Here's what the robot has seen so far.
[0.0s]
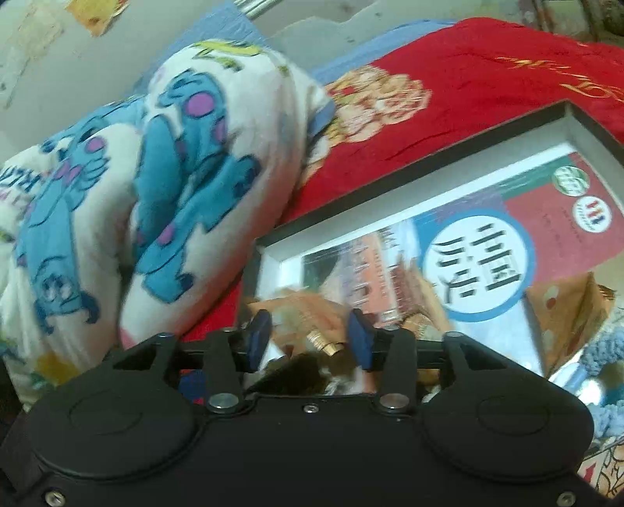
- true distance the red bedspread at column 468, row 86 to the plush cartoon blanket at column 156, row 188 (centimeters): 37.8
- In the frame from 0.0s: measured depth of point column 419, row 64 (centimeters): 37.8
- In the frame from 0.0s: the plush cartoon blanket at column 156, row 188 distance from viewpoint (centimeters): 27.5
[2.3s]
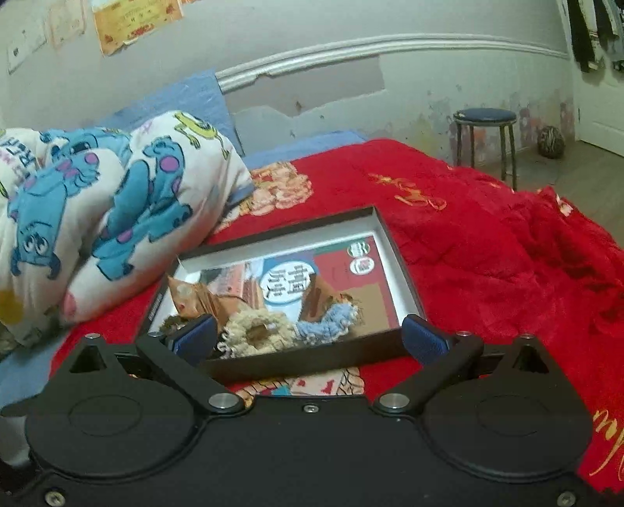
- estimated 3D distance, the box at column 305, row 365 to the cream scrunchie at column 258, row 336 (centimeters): 5.5
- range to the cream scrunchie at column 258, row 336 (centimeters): 26.6
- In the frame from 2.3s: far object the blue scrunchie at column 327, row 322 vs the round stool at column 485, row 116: round stool
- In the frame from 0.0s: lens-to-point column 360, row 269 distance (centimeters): 22.2
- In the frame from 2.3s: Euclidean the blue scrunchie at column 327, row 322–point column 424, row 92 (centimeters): 139.2
